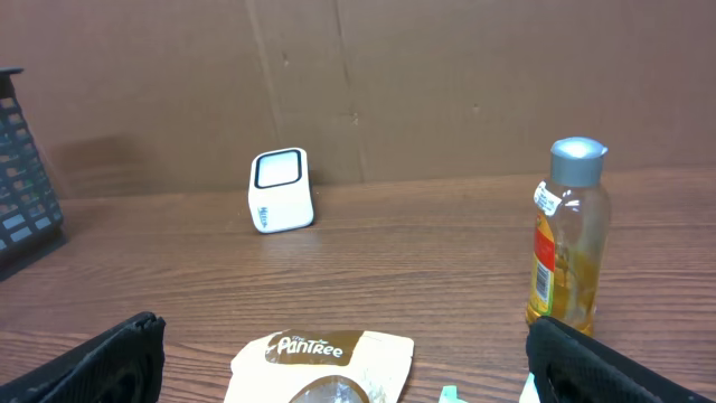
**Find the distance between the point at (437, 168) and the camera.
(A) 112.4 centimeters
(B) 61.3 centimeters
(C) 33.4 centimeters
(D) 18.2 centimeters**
B

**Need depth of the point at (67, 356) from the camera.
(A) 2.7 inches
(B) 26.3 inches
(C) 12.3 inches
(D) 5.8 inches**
A

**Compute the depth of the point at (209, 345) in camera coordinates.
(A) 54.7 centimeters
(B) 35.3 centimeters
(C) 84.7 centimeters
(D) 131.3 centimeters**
B

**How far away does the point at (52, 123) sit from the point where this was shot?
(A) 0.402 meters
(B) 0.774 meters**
B

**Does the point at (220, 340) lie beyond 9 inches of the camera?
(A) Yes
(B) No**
A

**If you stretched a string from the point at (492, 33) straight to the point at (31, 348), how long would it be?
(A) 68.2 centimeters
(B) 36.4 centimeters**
A

